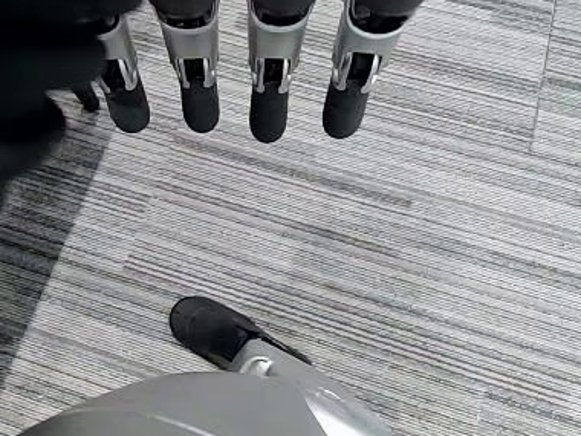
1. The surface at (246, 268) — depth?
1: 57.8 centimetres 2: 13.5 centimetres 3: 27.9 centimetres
1: 57.8 centimetres
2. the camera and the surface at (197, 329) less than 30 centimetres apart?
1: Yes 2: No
2: No
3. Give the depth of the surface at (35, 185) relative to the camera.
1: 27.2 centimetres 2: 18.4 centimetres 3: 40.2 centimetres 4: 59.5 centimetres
4: 59.5 centimetres
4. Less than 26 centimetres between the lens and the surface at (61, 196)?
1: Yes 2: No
2: No
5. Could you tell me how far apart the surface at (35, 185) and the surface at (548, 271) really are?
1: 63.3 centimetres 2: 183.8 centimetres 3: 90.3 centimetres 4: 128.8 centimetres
1: 63.3 centimetres
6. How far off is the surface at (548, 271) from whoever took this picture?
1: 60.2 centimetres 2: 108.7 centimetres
1: 60.2 centimetres
